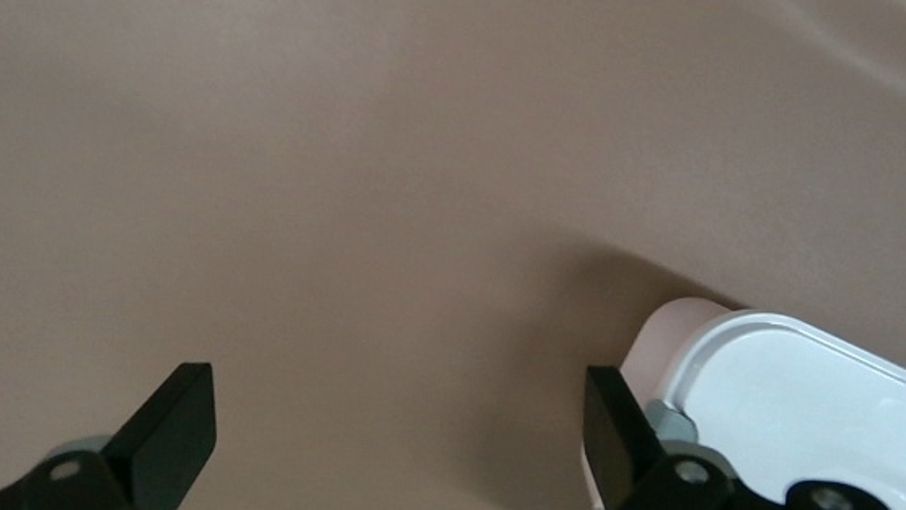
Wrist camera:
Along the tool axis, the box at <774, 391> sits beyond the tool tip by 233 millimeters.
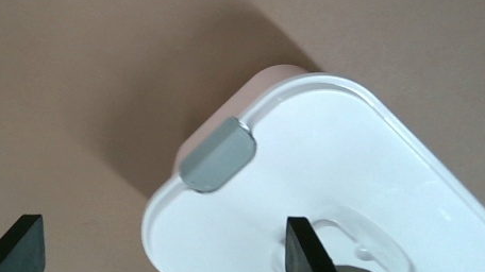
Along the tool axis, the clip at <217, 155> sits beyond the tool tip by 153 millimeters.
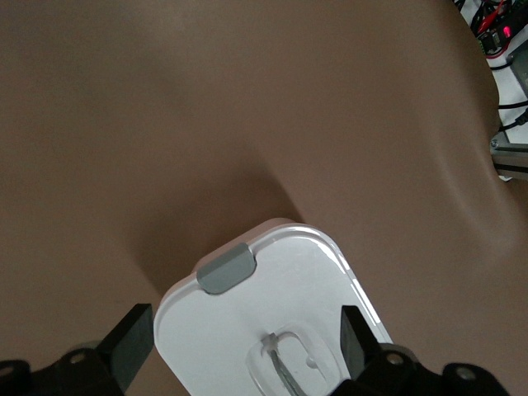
Along the tool axis, the lid at <272, 313> sits beyond the tool tip by 198 millimeters.
